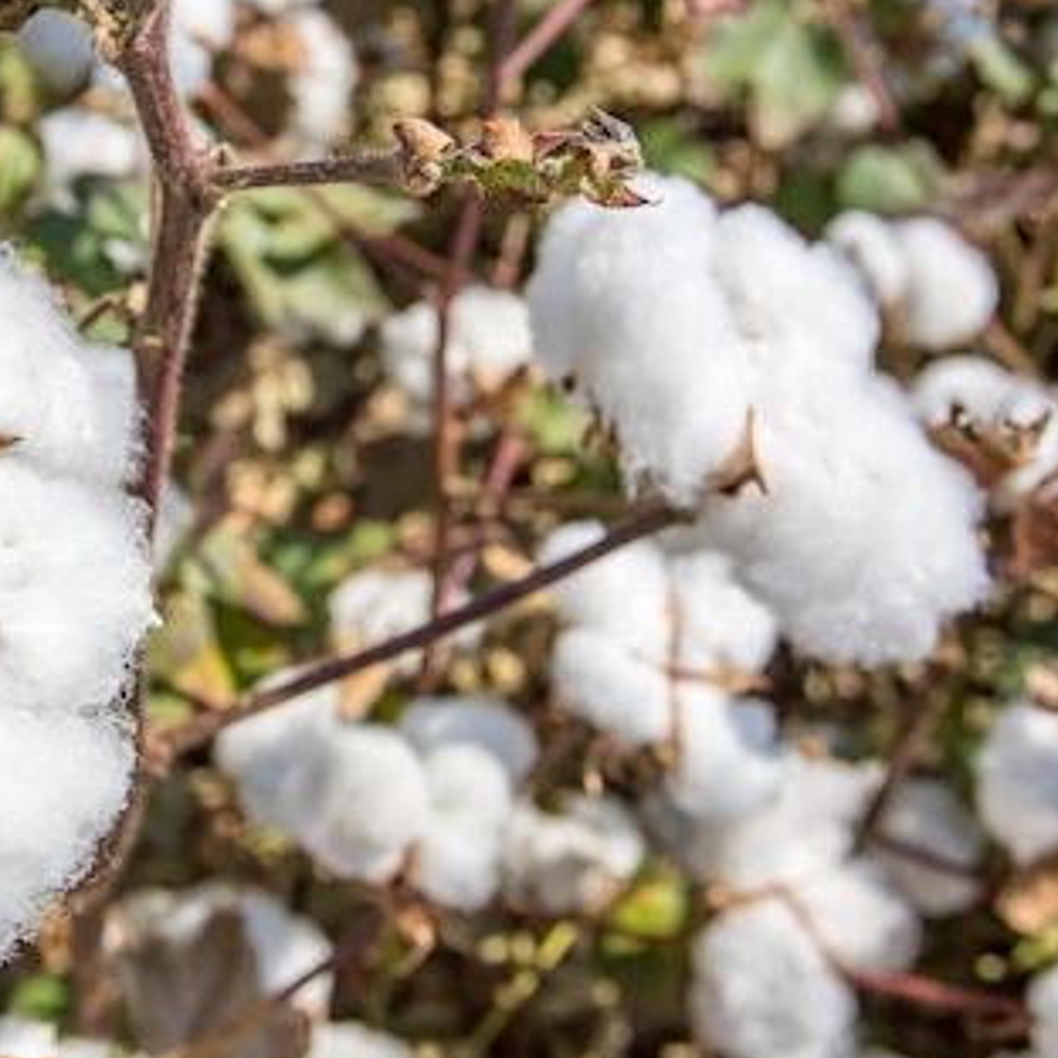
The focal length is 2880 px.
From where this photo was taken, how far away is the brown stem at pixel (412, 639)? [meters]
0.354 meters
